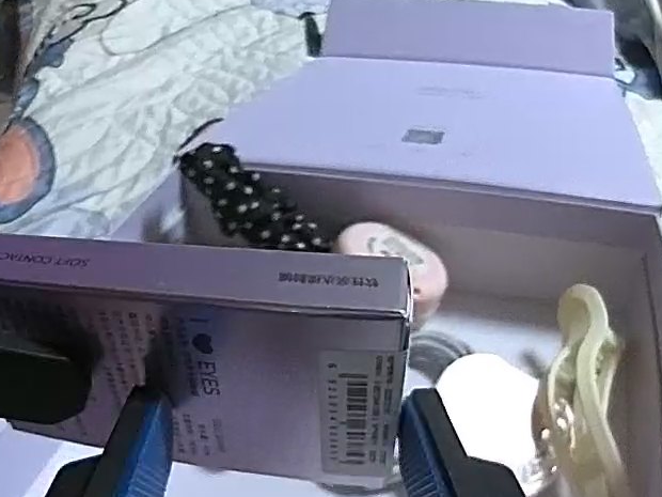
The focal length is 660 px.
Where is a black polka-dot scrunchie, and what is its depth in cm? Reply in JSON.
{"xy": [248, 206], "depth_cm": 27.6}
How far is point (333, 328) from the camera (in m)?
0.105
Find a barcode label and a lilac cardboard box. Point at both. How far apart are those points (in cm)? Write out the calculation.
Barcode label: at (361, 394), depth: about 11.2 cm
Lilac cardboard box: at (278, 356), depth: about 11.0 cm
Offset in the image plane: about 1.6 cm
Depth offset = 11.2 - 11.0 = 0.2 cm
Total distance = sqrt(offset in the image plane^2 + depth offset^2) = sqrt(1.6^2 + 0.2^2) = 1.6 cm
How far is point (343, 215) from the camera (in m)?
0.293
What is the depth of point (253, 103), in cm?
37.7
